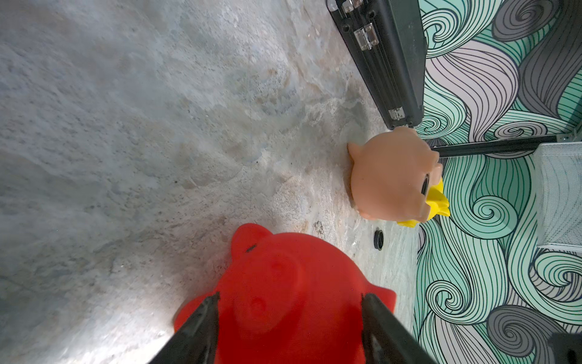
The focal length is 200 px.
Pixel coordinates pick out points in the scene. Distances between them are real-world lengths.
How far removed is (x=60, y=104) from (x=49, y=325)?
0.096 meters

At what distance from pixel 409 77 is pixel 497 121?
22.15 inches

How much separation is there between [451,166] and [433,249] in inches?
12.16

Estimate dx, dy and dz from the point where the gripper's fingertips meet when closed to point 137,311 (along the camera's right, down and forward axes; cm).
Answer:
(-8.6, 1.7, 2.2)

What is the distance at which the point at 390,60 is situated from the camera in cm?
30.3

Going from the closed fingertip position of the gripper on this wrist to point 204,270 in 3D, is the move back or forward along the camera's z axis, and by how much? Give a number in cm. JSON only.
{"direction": "forward", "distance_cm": 5.1}

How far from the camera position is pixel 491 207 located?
27.04 inches

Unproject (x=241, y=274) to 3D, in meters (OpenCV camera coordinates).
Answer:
(-0.023, 0.042, 0.105)

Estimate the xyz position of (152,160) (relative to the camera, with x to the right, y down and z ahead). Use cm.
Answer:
(-8.0, -1.5, 12.2)

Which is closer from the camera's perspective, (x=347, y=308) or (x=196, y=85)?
(x=347, y=308)

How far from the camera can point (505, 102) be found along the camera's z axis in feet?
1.906

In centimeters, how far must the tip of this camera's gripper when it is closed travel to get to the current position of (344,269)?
3.2

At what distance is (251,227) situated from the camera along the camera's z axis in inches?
6.44

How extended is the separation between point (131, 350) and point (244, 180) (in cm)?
12.0

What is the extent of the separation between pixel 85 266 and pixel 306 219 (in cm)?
18.1

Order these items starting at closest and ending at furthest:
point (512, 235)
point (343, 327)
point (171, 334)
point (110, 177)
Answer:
1. point (343, 327)
2. point (110, 177)
3. point (171, 334)
4. point (512, 235)

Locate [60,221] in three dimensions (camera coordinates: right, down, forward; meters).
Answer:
(-0.106, 0.015, 0.095)

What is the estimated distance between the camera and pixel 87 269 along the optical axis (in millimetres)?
102

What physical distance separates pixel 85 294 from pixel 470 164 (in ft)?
3.373

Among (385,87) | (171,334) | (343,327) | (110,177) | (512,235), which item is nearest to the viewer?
(343,327)

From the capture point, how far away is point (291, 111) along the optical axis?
0.704 ft

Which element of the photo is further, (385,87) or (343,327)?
(385,87)

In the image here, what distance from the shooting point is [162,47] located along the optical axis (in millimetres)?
126

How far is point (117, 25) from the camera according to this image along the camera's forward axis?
0.111 metres

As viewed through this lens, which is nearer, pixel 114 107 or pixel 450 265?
pixel 114 107

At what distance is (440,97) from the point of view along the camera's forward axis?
0.615 meters

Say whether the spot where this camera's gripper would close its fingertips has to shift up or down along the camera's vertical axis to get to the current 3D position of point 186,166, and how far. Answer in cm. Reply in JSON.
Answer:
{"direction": "up", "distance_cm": 6.3}
